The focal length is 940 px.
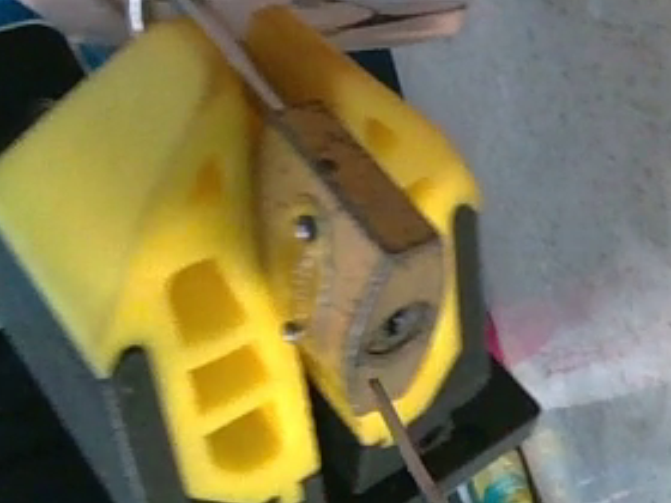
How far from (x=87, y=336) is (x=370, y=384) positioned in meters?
0.03

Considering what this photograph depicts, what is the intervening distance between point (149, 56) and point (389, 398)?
0.165 ft

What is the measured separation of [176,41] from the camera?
0.372 ft

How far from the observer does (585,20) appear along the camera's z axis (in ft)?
0.71

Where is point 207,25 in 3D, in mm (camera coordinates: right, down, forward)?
(-15, -27, 114)

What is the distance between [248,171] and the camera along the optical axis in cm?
11.3

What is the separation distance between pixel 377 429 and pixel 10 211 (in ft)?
0.19

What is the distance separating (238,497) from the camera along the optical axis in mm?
131

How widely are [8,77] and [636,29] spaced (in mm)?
126

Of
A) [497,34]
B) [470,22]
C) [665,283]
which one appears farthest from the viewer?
[470,22]

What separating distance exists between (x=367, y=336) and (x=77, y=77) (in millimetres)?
121

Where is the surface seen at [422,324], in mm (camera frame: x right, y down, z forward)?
(10, 9, 111)

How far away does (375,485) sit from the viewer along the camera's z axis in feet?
0.51

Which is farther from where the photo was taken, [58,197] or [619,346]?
[619,346]

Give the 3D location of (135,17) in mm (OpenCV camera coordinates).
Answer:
(-27, -32, 135)

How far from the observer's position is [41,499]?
158mm

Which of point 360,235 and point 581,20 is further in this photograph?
point 581,20

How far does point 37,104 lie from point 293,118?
10.6cm

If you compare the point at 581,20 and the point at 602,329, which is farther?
the point at 602,329

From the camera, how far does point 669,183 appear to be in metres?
0.19

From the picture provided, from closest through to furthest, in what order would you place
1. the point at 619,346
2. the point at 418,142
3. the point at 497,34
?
the point at 418,142 → the point at 619,346 → the point at 497,34

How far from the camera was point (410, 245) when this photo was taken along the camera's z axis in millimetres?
99

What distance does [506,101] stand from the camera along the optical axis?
1.086 ft
